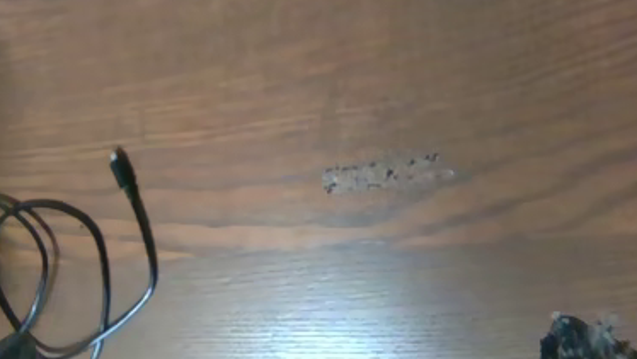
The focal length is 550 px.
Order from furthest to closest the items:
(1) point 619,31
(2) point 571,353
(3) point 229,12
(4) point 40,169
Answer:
(4) point 40,169
(3) point 229,12
(1) point 619,31
(2) point 571,353

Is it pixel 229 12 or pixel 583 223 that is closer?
pixel 583 223

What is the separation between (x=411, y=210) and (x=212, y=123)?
14.5 centimetres

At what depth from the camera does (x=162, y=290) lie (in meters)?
0.394

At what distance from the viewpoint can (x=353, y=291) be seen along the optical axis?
0.361 m

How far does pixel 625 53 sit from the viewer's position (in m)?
0.316

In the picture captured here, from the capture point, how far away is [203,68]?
37.6 centimetres

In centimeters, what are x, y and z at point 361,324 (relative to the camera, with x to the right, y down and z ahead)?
(2.7, 9.4, 36.1)

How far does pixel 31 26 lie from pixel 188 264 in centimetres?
22.0

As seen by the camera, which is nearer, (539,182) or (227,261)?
(539,182)

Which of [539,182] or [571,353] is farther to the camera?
[539,182]

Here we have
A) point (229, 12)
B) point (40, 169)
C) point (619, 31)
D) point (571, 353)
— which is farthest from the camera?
point (40, 169)

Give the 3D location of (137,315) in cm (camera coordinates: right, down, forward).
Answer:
(-13.5, 10.1, 40.1)

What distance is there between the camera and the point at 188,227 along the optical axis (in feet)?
1.267

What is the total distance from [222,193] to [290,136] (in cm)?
6.2

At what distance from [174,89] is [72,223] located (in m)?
0.133

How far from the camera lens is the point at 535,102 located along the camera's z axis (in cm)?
32.9

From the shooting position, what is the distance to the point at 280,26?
0.361 m

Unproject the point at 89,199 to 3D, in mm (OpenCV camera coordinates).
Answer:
(-173, 15, 404)

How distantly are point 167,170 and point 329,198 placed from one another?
11.9 centimetres

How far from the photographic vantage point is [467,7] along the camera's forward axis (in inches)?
13.13

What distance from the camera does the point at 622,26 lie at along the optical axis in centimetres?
31.6

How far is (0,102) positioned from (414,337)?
357 millimetres
